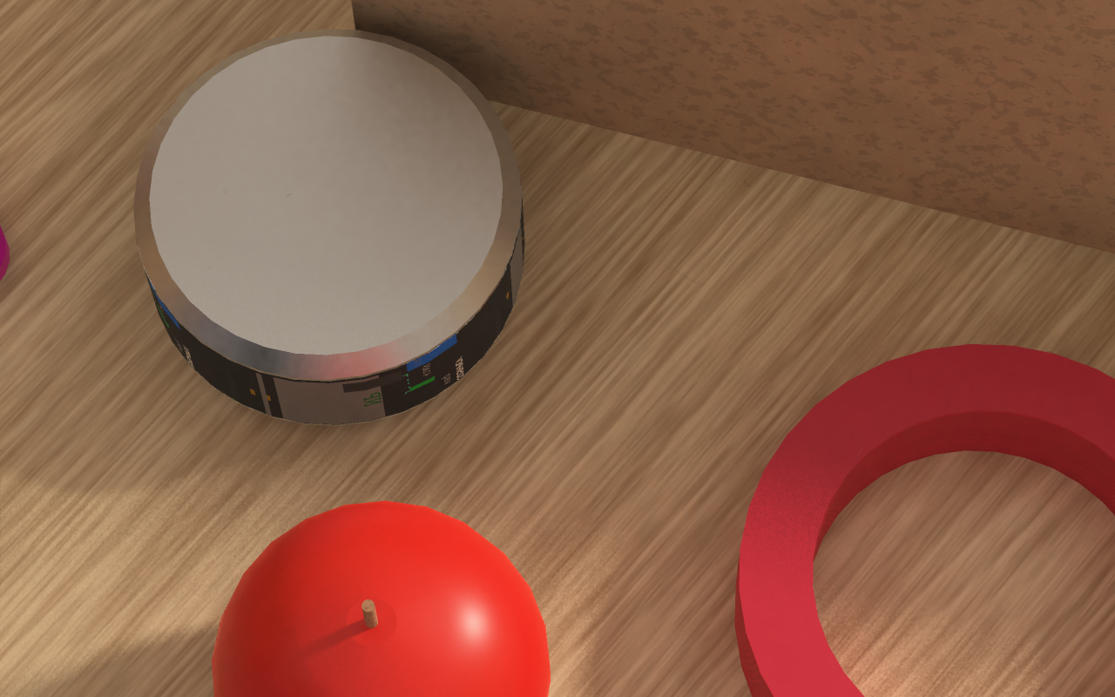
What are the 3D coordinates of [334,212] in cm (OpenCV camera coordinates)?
(-4.8, -3.0, 69.2)

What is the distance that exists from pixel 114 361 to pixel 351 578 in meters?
0.113

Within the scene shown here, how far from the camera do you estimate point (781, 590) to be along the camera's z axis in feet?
2.194

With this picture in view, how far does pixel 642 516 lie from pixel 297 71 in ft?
0.408

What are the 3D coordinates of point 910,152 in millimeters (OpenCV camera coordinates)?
(78, -43, 707)

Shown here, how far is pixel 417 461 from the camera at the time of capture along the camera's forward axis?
2.319 ft

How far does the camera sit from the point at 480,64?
72.6cm

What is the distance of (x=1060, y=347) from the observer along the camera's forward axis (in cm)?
71.5

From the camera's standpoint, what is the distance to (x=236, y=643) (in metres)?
0.636

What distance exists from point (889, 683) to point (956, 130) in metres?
0.120

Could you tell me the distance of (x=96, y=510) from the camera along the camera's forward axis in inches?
27.68

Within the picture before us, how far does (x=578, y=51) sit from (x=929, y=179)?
8.4cm

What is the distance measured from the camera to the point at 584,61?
711 millimetres

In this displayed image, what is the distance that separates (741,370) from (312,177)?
10.5 centimetres

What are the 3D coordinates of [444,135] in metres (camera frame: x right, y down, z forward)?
(-0.025, -0.047, 0.699)

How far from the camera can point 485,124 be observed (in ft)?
2.296

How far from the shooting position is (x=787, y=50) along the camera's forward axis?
68.0 centimetres

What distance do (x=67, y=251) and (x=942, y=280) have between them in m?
0.199
